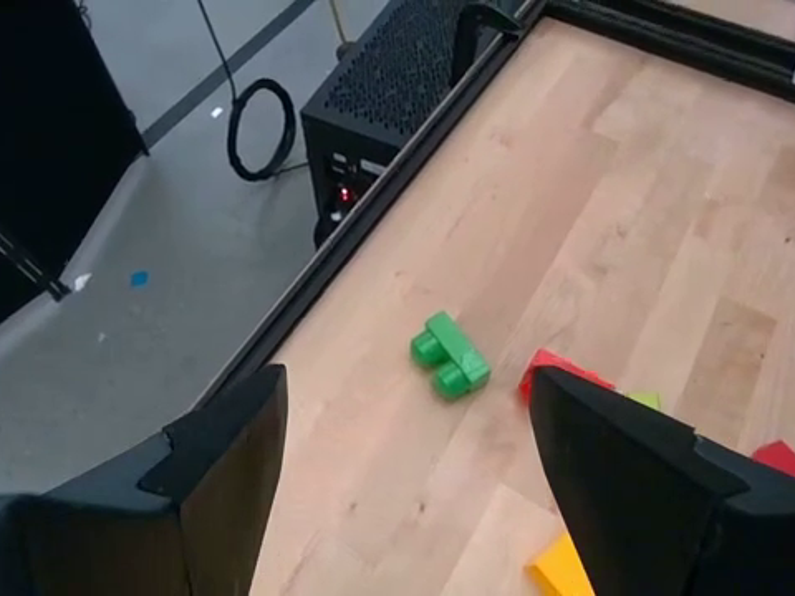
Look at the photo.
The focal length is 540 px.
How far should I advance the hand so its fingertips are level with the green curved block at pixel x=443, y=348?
The green curved block at pixel x=443, y=348: 294 millimetres.

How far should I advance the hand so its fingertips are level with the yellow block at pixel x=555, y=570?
The yellow block at pixel x=555, y=570: 177 millimetres.

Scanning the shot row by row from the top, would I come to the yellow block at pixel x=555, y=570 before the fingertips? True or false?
False.

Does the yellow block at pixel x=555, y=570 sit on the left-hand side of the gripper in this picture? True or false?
False.

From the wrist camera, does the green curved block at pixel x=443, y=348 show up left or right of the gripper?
Right, no doubt.

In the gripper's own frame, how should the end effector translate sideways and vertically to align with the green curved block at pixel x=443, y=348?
Go 52 millimetres to the right and 124 millimetres down.

